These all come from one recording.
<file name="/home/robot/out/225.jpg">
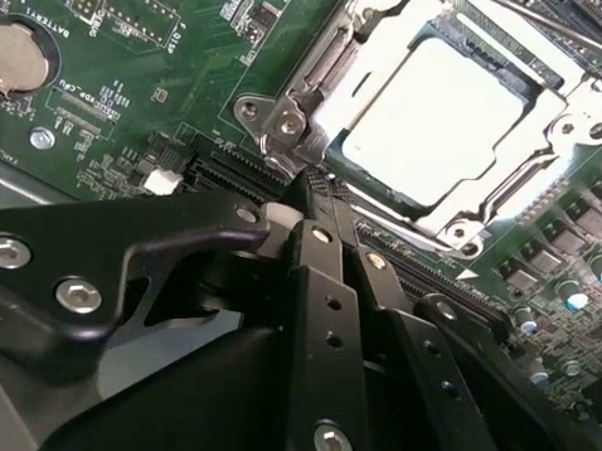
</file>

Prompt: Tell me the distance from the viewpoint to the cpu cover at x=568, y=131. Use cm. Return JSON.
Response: {"answer_cm": 15.3}

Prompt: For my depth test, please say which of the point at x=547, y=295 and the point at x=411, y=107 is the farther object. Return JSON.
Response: {"answer": "point at x=547, y=295"}

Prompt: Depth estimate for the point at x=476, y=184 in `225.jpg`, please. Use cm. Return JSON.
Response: {"answer_cm": 16.2}

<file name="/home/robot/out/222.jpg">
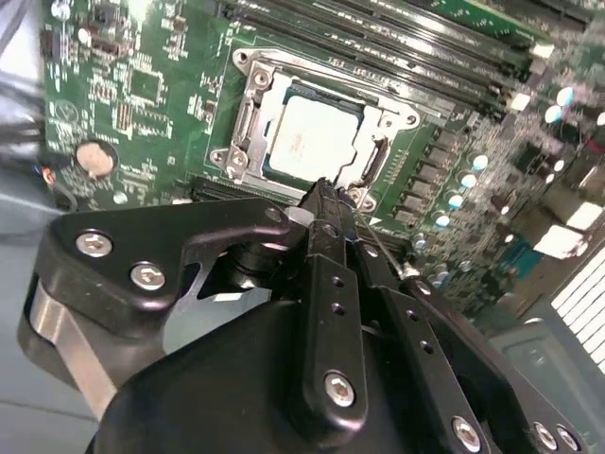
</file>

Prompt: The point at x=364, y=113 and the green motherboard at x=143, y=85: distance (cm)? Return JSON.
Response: {"answer_cm": 11.6}

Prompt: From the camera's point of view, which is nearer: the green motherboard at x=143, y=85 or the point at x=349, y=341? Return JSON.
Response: {"answer": "point at x=349, y=341"}

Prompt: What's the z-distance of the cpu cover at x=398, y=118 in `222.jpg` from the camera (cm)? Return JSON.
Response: {"answer_cm": 19.8}

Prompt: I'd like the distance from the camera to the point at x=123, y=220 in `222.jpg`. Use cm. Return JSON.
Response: {"answer_cm": 7.8}

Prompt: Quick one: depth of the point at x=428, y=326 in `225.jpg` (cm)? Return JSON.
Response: {"answer_cm": 10.2}

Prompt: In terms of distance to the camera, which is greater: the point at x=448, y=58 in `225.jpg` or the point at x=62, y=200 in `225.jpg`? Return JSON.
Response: {"answer": "point at x=62, y=200 in `225.jpg`"}

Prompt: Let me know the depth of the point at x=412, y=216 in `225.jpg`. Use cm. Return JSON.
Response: {"answer_cm": 17.2}

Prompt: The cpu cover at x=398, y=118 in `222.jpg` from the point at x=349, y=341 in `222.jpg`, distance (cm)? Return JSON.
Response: {"answer_cm": 15.4}

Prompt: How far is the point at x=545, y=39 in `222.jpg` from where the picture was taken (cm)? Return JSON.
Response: {"answer_cm": 17.1}

